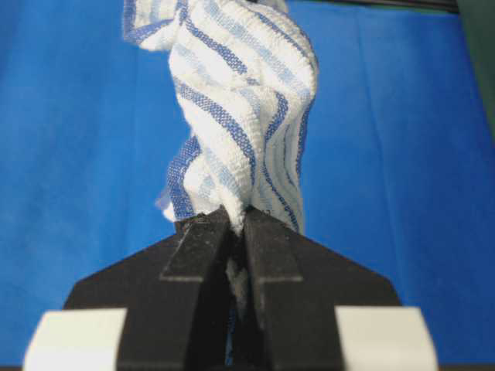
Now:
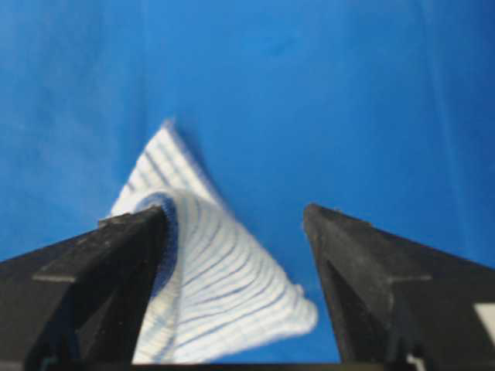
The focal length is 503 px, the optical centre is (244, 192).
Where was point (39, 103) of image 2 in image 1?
[26, 179]
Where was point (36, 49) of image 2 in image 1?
[30, 131]
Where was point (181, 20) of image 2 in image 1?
[162, 114]
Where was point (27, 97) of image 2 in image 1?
[16, 172]
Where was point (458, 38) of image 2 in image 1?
[402, 144]
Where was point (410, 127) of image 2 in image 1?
[359, 218]
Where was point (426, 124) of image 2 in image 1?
[374, 216]
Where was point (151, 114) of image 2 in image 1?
[129, 194]
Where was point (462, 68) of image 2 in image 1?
[405, 170]
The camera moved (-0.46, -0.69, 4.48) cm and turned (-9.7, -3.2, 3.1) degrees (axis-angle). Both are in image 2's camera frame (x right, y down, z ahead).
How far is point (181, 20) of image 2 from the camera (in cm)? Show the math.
Same point in image 1: (162, 114)
Lens distortion: small
Without the rotation = (162, 114) rotated by (9.7, 3.2, -3.1) degrees = (181, 29)
Parallax in y = 29 − 20 = 9 px, too small to triangulate
Depth by eye ≈ 45.4 cm
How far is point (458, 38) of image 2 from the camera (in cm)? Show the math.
Same point in image 1: (402, 144)
Lens distortion: small
Without the rotation = (402, 144) rotated by (9.7, 3.2, -3.1) degrees = (434, 44)
Parallax in x = 434 − 458 = -24 px
Pixels from centre = 434 − 244 = 190 px
Depth = (focal length × move right − pixels from centre × move ahead) ÷ parallax = (503 × (-0.46) − 190 × 4.48) ÷ (-24) = (-231.38 − 851.2) ÷ (-24) = -1082.58 ÷ (-24) = 45.1 cm
